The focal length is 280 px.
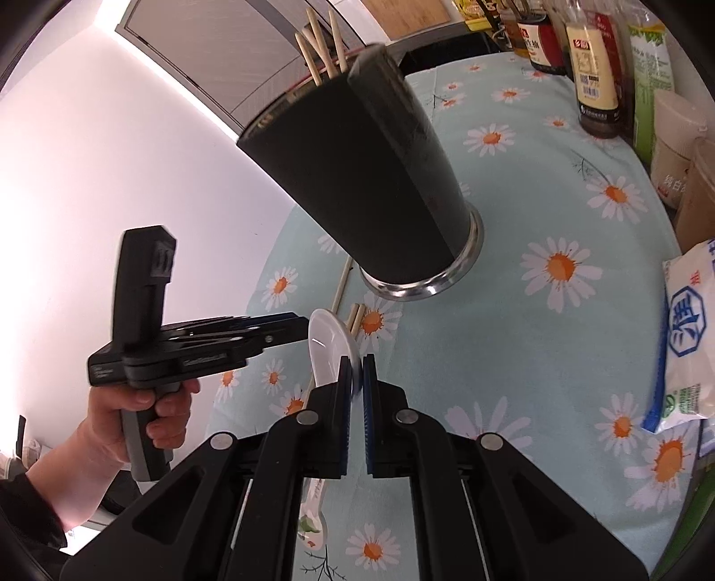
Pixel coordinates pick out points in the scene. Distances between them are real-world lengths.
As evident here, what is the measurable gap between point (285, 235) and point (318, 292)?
0.472 feet

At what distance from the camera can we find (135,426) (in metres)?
0.144

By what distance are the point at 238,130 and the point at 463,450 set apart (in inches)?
67.83

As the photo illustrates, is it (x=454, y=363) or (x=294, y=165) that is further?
(x=454, y=363)

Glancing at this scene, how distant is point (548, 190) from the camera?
0.587ft

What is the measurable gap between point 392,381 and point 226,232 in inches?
57.65

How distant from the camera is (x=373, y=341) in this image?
8.41 inches

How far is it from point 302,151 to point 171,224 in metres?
1.379

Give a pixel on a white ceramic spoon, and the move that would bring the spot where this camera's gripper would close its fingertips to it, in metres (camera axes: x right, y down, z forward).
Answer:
(325, 344), offset (-0.017, -0.010, 0.023)

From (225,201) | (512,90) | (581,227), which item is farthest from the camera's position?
(225,201)

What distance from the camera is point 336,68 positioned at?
0.140m

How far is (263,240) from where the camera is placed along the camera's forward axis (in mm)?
1582

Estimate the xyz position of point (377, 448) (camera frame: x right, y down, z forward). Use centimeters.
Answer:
(0.7, 4.3, 6.9)

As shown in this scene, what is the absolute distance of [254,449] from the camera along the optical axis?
69mm

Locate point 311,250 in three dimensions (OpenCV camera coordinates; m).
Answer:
(-0.051, -0.056, 0.323)

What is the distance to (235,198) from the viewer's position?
1407 millimetres

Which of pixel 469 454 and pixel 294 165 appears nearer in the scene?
pixel 469 454

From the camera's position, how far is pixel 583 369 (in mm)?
115
